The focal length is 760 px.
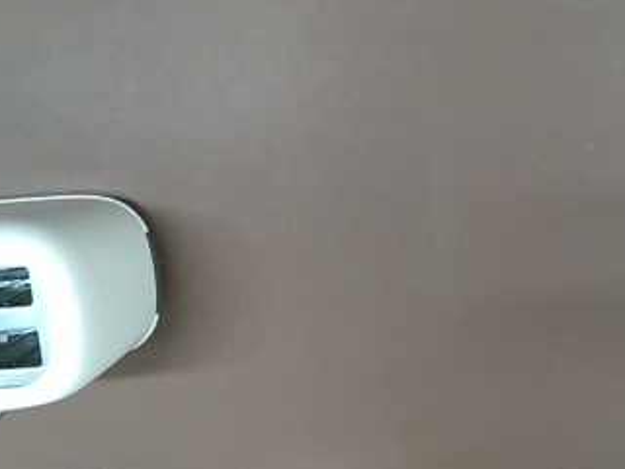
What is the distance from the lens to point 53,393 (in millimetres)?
521

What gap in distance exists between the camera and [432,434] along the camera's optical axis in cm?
65.2

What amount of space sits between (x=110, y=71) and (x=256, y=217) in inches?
6.64

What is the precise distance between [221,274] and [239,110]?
0.138 meters

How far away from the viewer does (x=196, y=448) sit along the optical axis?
67.7 cm

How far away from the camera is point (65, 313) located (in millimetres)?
507

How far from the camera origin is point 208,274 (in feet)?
2.142

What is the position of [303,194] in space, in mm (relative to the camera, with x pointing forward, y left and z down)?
(634, 6, -33)

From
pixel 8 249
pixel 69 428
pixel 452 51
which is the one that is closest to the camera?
pixel 8 249

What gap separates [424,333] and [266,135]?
21.2 cm

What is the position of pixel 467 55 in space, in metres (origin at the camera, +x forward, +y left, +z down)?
(0.603, -0.126, -0.144)

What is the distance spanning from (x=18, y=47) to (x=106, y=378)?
0.287 metres

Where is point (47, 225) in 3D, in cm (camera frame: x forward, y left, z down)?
(53.2, 17.9, -0.6)

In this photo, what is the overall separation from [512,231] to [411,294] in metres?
0.100

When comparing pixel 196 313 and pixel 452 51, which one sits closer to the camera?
pixel 452 51

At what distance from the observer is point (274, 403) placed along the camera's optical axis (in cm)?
66.3

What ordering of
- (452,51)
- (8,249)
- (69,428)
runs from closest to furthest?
(8,249) < (452,51) < (69,428)

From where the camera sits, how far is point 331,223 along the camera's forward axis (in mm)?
635

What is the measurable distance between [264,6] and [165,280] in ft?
0.795

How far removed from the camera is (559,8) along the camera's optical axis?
589 millimetres

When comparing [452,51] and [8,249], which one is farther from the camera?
[452,51]

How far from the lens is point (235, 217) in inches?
25.32
